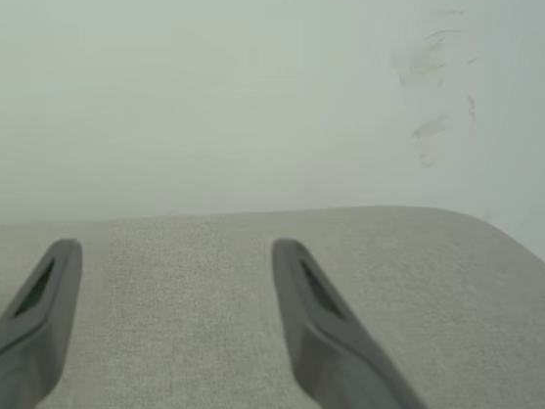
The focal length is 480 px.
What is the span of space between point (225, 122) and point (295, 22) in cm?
14.5

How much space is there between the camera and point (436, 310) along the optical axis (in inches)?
14.85

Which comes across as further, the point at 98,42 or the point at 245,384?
the point at 98,42

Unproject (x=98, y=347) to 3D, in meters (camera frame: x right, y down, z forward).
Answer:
(-0.114, 0.094, 0.295)

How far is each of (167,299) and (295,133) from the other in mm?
369

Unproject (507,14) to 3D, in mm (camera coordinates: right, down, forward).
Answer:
(279, -231, 651)

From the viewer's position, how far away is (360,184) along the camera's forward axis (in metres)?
0.713

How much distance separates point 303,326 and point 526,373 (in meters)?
0.301

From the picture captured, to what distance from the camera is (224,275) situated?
15.13 inches

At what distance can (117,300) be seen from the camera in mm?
340

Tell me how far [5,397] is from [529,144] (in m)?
0.785

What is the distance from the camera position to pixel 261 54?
0.607 meters

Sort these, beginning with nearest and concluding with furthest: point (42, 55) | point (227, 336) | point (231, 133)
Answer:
point (227, 336) → point (42, 55) → point (231, 133)

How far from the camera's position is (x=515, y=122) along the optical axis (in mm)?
719

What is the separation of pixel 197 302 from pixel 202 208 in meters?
0.343

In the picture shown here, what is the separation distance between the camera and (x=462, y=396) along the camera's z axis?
305 millimetres

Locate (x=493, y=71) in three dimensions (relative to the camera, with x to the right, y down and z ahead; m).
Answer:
(0.275, -0.168, 0.680)

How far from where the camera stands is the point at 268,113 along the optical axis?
0.642 meters

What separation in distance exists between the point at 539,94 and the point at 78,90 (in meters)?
0.601

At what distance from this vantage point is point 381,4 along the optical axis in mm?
613

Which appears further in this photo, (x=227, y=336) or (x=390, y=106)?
(x=390, y=106)

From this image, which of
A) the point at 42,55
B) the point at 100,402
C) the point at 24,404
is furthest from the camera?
the point at 42,55

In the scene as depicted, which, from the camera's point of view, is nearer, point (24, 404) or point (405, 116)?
point (24, 404)
